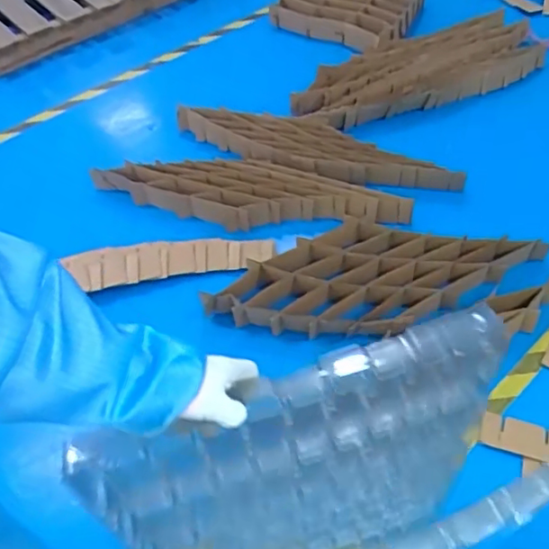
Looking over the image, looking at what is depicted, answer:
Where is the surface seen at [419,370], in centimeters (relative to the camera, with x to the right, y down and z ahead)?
(15.6, 10.3, 59.1)

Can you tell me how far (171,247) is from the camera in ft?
4.923

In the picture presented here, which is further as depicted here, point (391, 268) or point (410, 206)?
point (410, 206)

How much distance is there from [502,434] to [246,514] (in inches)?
26.93

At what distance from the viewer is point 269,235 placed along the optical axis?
154.9 centimetres

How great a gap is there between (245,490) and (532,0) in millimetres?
2137

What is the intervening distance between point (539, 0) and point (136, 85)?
154.3 centimetres

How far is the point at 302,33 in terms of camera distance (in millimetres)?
2078

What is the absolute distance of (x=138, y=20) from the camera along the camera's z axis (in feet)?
7.279

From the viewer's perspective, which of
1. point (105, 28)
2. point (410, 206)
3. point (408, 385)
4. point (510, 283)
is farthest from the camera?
point (105, 28)

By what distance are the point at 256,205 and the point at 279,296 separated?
314mm

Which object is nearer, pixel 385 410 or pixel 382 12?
pixel 385 410

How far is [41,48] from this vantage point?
76.21 inches

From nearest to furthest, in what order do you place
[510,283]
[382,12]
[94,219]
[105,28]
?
[510,283], [94,219], [382,12], [105,28]

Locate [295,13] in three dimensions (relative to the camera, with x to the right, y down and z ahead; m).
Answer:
(0.080, -0.971, 2.082)

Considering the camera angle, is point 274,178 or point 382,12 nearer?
point 274,178

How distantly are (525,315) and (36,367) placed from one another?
3.666 ft

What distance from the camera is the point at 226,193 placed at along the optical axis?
1560 mm

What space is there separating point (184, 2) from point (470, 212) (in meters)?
1.419

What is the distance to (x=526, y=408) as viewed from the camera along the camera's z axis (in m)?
1.163

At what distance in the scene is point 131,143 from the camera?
1.900 meters

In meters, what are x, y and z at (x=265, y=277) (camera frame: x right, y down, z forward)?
(-0.020, 0.008, 1.380)

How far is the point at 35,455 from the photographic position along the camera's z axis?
478 millimetres
